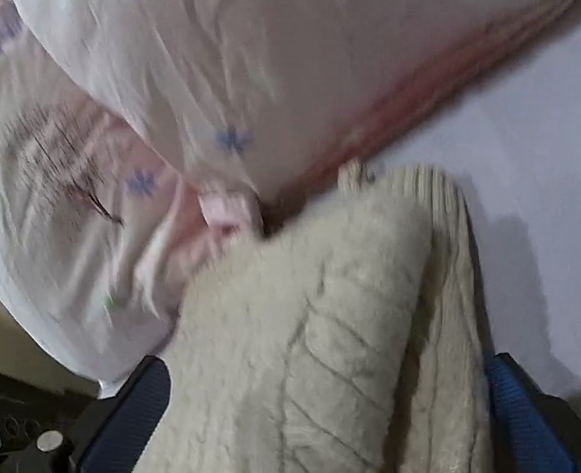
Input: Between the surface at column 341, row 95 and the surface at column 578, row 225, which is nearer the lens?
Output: The surface at column 578, row 225 is closer to the camera.
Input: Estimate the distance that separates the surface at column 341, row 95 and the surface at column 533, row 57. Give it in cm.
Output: About 10.1 cm apart.
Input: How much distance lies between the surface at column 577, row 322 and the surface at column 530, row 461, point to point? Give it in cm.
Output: Around 5.1 cm, point to point.
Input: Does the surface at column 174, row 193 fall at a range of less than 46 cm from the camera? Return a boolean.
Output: True
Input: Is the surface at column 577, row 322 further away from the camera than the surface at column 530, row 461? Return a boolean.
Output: True
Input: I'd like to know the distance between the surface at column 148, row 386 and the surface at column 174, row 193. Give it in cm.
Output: Estimated: 22.7 cm.
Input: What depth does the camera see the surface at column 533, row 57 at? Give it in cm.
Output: It's about 14.4 cm away.
